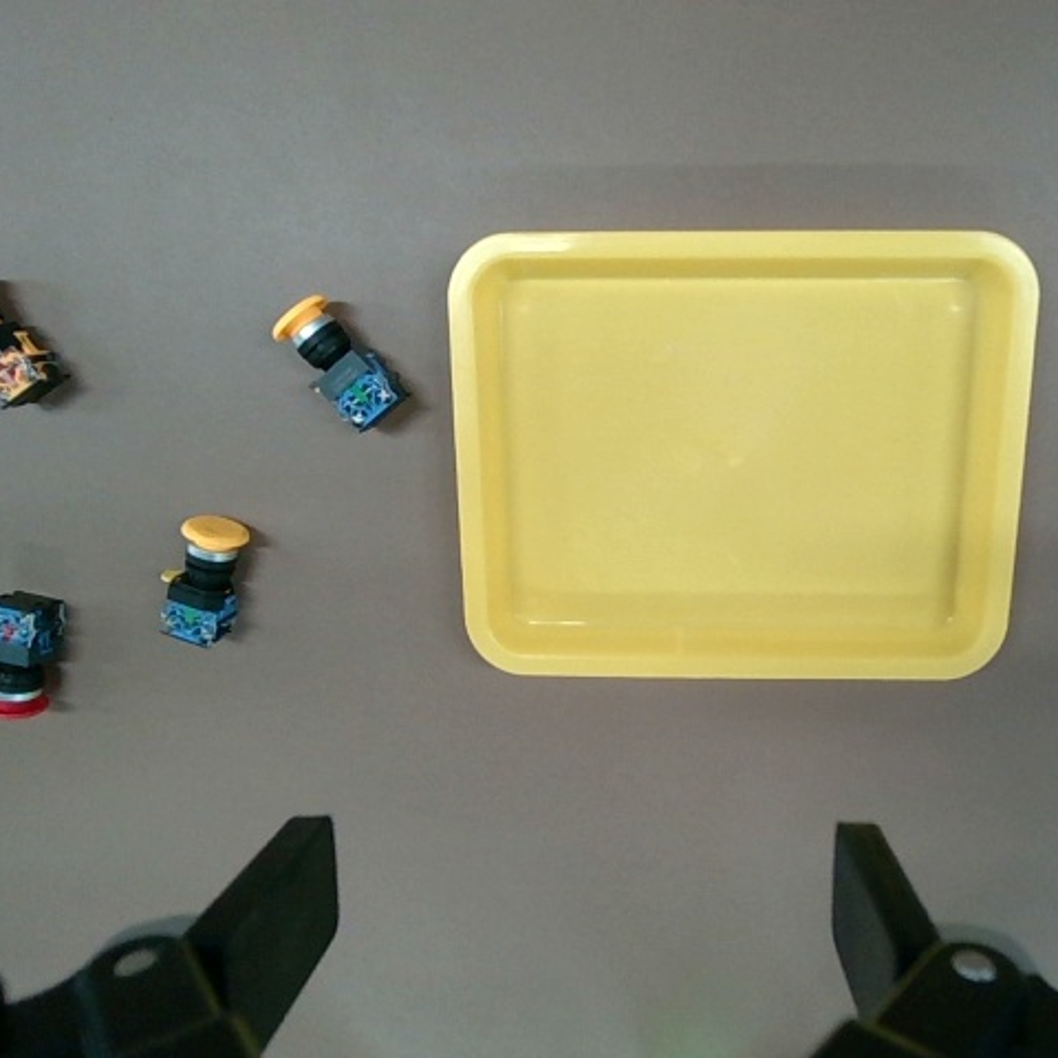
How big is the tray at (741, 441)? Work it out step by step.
Physical size ≈ 33.0 cm
Opposite edges: (457, 455), (1021, 455)
Size in pixels = 1021 - 457 = 564 px
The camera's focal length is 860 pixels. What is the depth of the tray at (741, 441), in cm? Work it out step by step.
Depth = focal length * physical size / size in pixels = 860 * 33.0 / 564 = 50.3 cm
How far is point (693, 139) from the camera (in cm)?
48.5
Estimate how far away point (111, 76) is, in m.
0.490
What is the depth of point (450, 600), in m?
0.556
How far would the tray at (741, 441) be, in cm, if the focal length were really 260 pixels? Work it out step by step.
Depth = focal length * physical size / size in pixels = 260 * 33.0 / 564 = 15.2 cm
